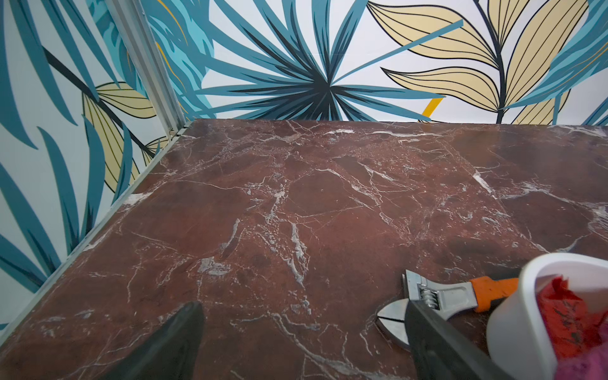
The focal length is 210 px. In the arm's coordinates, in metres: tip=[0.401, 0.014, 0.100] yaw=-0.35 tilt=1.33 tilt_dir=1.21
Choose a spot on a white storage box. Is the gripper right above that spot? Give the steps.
White storage box: pixel (520, 347)
Where the gripper would land: (300, 363)
Gap right in the picture ≈ 0.123 m
Gap up in the picture ≈ -0.003 m
Picture right, in the arm's axes = (cos(yaw), sin(yaw)) = (cos(-0.35), sin(-0.35)) = (0.939, -0.343)
Picture up, in the arm's axes = (-sin(yaw), cos(yaw)) = (0.343, 0.939)
Move = gap right × picture right + gap up × picture up = 0.123 × (0.939, -0.343) + (-0.003) × (0.343, 0.939) = (0.114, -0.045) m
New position = tip + move = (0.401, 0.014) + (0.114, -0.045) = (0.515, -0.031) m
Length of the move = √(0.114² + (-0.045)²) = 0.123 m
Lined up (within 0.02 m)? 0.123 ≥ 0.02, so no
